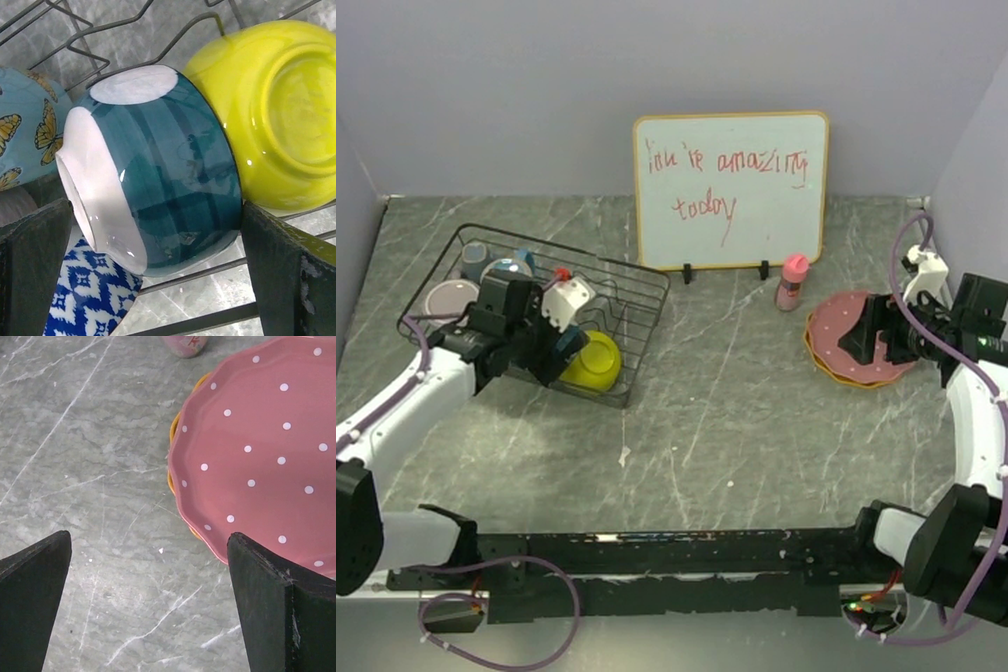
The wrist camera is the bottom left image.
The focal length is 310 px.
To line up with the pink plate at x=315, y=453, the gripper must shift right.
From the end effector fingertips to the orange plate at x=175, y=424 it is 0.161 m.
